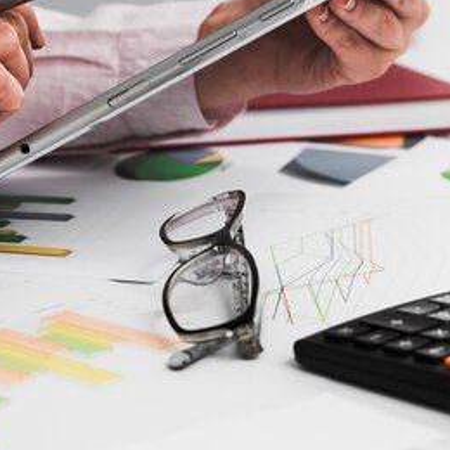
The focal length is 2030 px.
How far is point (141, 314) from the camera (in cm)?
75.2
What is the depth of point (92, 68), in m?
1.017
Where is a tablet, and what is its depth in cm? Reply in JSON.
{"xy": [134, 89], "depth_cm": 81.1}
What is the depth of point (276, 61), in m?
0.973
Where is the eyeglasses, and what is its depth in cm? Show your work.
Pixel: (212, 281)
Endpoints: (208, 199), (213, 352)
Span in pixels = sqrt((213 - 208)^2 + (352 - 199)^2) = 153 px
Actual span: about 5.6 cm
Distance from the camera = focal length * actual span / span in pixels = 2030 * 5.6 / 153 = 74.3 cm
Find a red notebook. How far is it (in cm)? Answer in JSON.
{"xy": [352, 113], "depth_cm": 105.1}
